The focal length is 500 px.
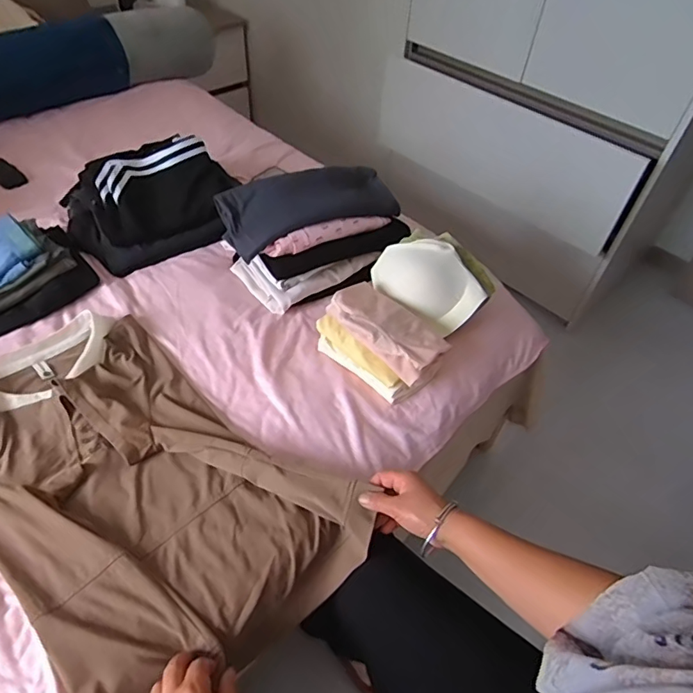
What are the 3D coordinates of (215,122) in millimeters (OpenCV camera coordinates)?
(-343, -588, 1313)

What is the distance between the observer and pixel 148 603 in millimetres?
563

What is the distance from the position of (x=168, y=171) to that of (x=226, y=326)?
1.170ft

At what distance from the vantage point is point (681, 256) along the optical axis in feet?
5.75

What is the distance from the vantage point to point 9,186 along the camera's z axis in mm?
1114

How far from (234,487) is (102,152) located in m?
0.98

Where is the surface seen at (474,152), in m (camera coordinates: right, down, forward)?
(0.373, -0.564, 1.453)

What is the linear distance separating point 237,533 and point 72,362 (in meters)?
0.39

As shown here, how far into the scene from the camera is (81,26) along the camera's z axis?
4.236 ft

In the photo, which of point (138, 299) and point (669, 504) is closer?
point (138, 299)

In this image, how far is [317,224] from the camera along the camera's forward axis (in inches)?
33.95

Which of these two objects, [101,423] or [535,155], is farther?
[535,155]

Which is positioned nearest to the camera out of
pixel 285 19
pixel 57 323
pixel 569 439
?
pixel 57 323

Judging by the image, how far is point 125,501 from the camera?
2.087ft

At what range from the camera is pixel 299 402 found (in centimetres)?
75.8

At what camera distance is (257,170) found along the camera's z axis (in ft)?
3.97

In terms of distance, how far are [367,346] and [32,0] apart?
1.83 m

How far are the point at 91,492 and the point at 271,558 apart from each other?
0.25 metres

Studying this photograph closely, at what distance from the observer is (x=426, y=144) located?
156.2 cm

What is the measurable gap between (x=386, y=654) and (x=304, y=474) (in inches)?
9.14

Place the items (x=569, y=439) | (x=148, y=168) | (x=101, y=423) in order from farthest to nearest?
(x=569, y=439) > (x=148, y=168) > (x=101, y=423)

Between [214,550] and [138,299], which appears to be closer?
[214,550]

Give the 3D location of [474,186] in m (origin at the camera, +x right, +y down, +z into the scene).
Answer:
(0.386, -0.483, 1.515)
